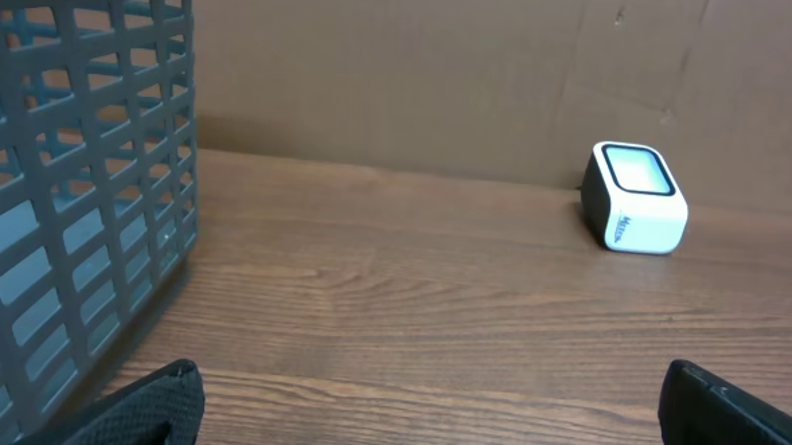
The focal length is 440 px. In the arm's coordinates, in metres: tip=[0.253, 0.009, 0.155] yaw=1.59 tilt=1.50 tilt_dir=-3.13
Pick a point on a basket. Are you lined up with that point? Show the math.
Basket: at (70, 27)
Spot straight below the gripper: below the picture
Gap right in the picture ~ -0.148 m
Gap up in the picture ~ 0.123 m
Picture right, in the arm's axes = (cos(yaw), sin(yaw)) = (cos(1.59), sin(1.59)) = (-0.019, 1.000)
Picture up, in the arm's axes = (-sin(yaw), cos(yaw)) = (-1.000, -0.019)
Move = gap right * picture right + gap up * picture up = -0.148 * (-0.019, 1.000) + 0.123 * (-1.000, -0.019) = (-0.120, -0.150) m
New position = tip + move = (0.253, 0.009) + (-0.120, -0.150) = (0.133, -0.141) m
Distance to move = sqrt((-0.120)**2 + (-0.150)**2) = 0.192 m
Lined up (within 0.02 m)? 0.192 >= 0.02, so no
